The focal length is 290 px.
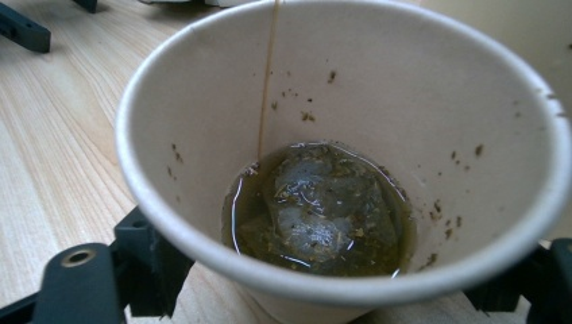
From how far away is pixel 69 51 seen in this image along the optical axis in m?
0.235

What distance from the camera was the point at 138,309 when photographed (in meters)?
0.067

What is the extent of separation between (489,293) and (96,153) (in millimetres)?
181

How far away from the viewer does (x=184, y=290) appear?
0.111m

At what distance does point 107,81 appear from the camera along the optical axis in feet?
0.670

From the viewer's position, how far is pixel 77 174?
5.97 inches

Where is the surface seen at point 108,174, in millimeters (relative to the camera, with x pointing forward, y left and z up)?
(150, 91, -7)

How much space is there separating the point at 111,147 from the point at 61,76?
10.0cm

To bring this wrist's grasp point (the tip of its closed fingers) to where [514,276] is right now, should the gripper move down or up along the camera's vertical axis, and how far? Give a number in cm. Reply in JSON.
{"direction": "down", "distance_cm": 1.9}

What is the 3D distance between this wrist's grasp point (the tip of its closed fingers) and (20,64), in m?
0.257

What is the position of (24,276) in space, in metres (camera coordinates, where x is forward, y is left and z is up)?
(0.119, 0.107, -0.047)

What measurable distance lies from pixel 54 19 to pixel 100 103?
0.163 metres

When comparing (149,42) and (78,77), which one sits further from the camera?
(149,42)

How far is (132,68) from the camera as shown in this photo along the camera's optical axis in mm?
212

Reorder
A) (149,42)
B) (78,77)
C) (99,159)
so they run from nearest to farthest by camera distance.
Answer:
(99,159) → (78,77) → (149,42)

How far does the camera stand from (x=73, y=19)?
27.3 cm

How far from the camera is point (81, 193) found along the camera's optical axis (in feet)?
0.471

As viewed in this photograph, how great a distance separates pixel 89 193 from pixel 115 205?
18 mm

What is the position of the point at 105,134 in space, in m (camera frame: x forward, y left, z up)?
(0.169, 0.104, 0.016)

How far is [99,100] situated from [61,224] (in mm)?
92

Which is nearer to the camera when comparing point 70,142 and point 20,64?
point 70,142

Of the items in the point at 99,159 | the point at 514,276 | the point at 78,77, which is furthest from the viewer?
the point at 78,77

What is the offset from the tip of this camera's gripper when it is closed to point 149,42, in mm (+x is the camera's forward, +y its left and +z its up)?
(122, 119, 102)

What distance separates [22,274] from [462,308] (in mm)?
171

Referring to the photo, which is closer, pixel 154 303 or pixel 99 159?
pixel 154 303

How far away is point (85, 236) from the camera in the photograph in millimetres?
129

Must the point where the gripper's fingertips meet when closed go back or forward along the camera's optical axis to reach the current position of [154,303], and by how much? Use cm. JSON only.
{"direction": "back", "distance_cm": 4.6}
